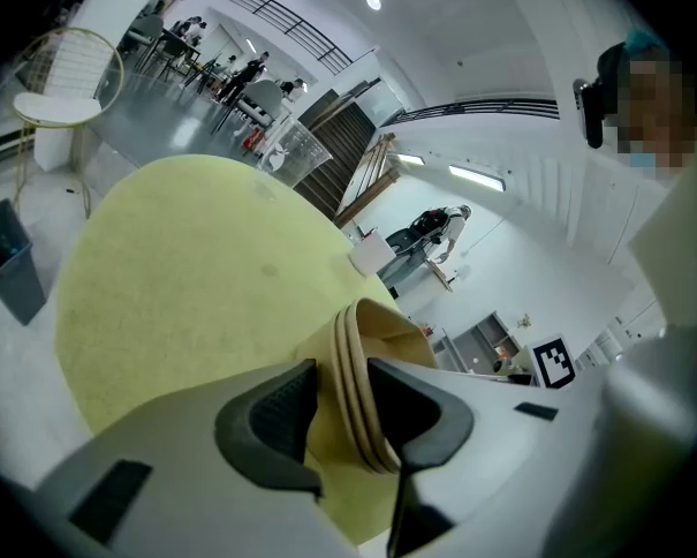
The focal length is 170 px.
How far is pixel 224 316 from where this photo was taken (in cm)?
9.6

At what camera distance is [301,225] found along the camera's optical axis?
30.6 centimetres

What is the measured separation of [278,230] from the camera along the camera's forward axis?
0.745 feet

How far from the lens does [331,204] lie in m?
2.676

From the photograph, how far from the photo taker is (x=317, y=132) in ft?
8.865

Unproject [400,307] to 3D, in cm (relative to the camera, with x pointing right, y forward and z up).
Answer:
(64.1, 209.8, -35.0)

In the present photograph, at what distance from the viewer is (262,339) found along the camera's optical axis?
109 mm

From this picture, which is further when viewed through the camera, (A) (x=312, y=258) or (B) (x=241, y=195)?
(A) (x=312, y=258)

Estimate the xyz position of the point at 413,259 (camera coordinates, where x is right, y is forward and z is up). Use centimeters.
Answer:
(76.2, 198.8, 22.4)

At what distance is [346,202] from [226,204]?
308.0cm

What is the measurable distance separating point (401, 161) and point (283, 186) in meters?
5.675

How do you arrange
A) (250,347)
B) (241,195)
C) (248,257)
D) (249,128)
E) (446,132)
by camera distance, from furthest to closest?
(446,132)
(249,128)
(241,195)
(248,257)
(250,347)

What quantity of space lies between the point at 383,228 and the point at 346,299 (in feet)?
12.821

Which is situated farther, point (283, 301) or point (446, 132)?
point (446, 132)

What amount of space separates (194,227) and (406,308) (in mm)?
2170

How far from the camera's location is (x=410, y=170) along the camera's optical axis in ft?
14.285

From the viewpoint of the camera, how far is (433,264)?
214.4 cm

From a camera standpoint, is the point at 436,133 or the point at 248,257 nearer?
the point at 248,257

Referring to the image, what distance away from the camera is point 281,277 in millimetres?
173

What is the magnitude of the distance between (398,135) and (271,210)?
480.0 cm

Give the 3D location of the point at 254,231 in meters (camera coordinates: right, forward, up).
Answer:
(-0.107, 0.179, 0.055)

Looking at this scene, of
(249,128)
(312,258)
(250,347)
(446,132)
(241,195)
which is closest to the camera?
(250,347)

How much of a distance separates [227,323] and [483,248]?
9.364 feet
